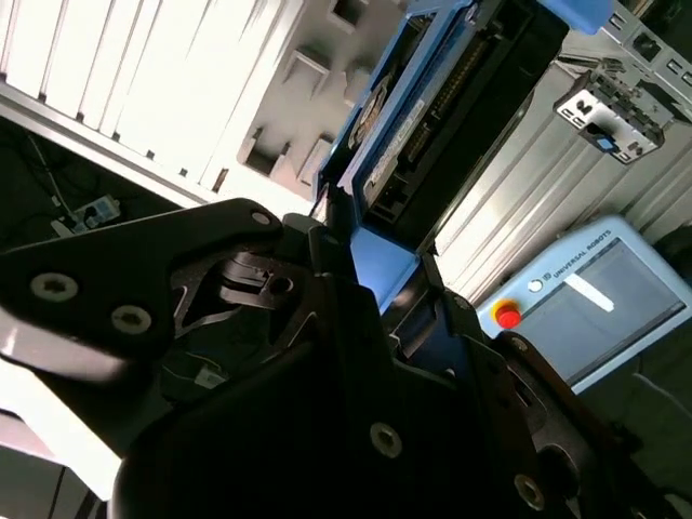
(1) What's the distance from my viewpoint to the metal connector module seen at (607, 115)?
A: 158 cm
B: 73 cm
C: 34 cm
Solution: C: 34 cm
